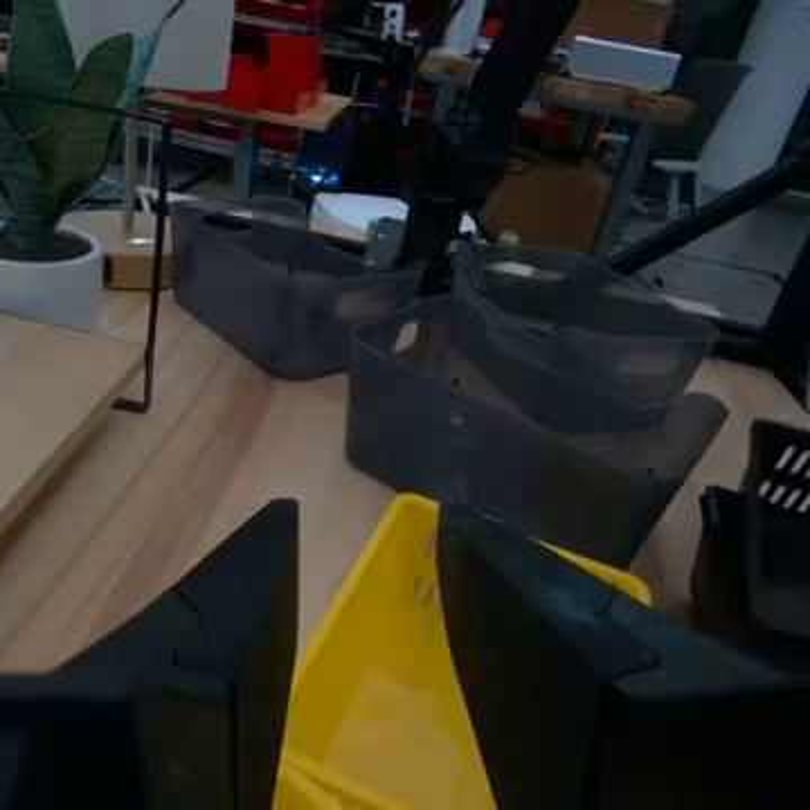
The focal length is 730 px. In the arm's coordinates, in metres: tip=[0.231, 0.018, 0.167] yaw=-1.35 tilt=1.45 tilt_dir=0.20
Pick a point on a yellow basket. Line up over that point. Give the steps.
Yellow basket: pixel (379, 754)
Where the gripper would land: below the picture
Offset right in the picture ≈ 0.046 m
Offset up in the picture ≈ 0.106 m
Picture right, in the arm's axes = (cos(yaw), sin(yaw)) = (cos(-1.35), sin(-1.35)) = (0.219, -0.976)
Picture up, in the arm's axes = (-sin(yaw), cos(yaw)) = (0.976, 0.219)
Move = offset right × picture right + offset up × picture up = 0.046 × (0.219, -0.976) + 0.106 × (0.976, 0.219) = (0.114, -0.022) m
Goal = tip + move = (0.231, 0.018) + (0.114, -0.022) = (0.345, -0.004) m
Length of the move = √(0.114² + (-0.022)²) = 0.116 m
Already lined up (within 0.02 m)? 0.116 ≥ 0.02, so no
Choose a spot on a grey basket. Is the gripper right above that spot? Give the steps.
Grey basket: pixel (273, 289)
Where the gripper would land: below the picture
Offset right in the picture ≈ -0.022 m
Offset up in the picture ≈ 0.426 m
Picture right, in the arm's axes = (cos(yaw), sin(yaw)) = (cos(-1.35), sin(-1.35)) = (0.219, -0.976)
Picture up, in the arm's axes = (-sin(yaw), cos(yaw)) = (0.976, 0.219)
Move = offset right × picture right + offset up × picture up = -0.022 × (0.219, -0.976) + 0.426 × (0.976, 0.219) = (0.411, 0.115) m
Goal = tip + move = (0.231, 0.018) + (0.411, 0.115) = (0.642, 0.133) m
Length of the move = √(0.411² + 0.115²) = 0.427 m
Lined up (within 0.02 m)? 0.427 ≥ 0.02, so no
